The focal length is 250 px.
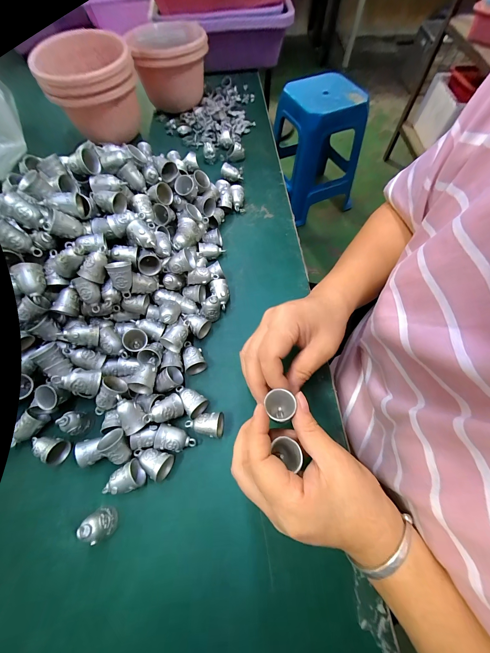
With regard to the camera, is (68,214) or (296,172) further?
(296,172)

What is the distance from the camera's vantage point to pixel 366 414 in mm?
282

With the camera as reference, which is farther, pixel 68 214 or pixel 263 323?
pixel 68 214

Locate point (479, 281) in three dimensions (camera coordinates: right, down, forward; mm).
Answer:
(153, -29, 163)

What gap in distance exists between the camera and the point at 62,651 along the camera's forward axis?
0.197m

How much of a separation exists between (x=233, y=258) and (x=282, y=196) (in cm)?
15.0

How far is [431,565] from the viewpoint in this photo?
15.5 cm

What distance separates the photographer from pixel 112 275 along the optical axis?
25.6 cm

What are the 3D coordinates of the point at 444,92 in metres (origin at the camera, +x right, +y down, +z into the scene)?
(0.847, -0.996, 1.064)

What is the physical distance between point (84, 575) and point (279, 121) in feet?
4.482

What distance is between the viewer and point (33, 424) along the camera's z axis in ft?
0.822

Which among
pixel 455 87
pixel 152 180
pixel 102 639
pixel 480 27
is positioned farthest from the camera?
pixel 455 87

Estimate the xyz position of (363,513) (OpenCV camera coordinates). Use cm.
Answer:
(7.4, 11.7, 15.6)

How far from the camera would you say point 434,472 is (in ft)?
0.530

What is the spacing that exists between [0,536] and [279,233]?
0.453m

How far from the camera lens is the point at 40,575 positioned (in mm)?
215

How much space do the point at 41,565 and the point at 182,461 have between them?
13.9 centimetres

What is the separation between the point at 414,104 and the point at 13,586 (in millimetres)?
1948

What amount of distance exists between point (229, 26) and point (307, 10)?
132.6cm

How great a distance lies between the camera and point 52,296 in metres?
0.274

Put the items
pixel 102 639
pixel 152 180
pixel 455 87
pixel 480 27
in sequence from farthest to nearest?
pixel 455 87, pixel 480 27, pixel 152 180, pixel 102 639

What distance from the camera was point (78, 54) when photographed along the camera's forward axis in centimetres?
43.9

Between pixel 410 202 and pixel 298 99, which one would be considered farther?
pixel 298 99
